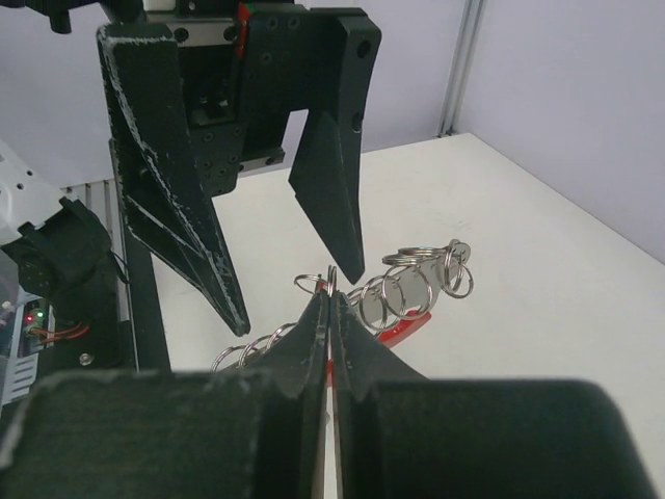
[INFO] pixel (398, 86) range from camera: 87 centimeters
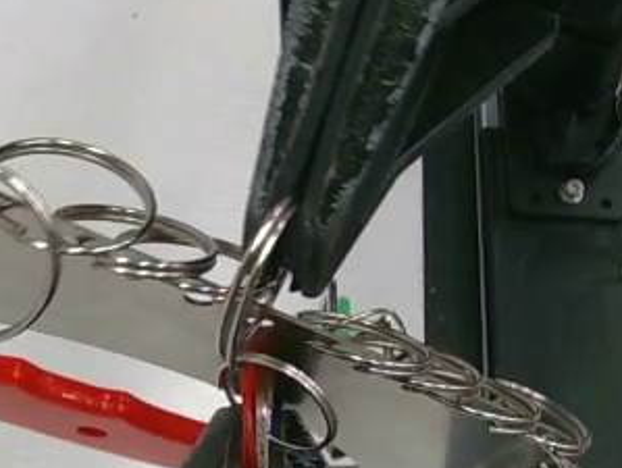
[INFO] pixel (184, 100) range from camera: 49 centimeters
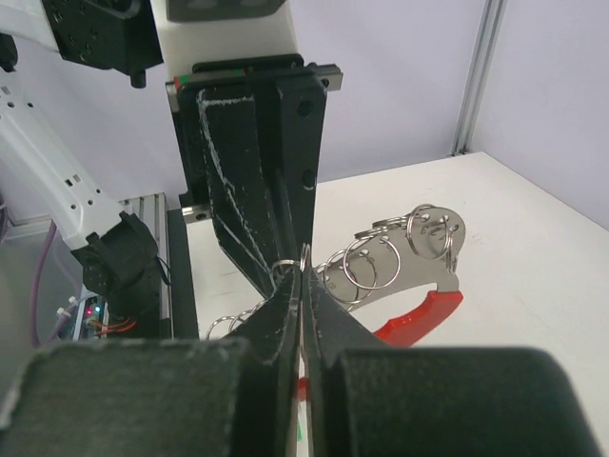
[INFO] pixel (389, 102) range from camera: 83 centimeters
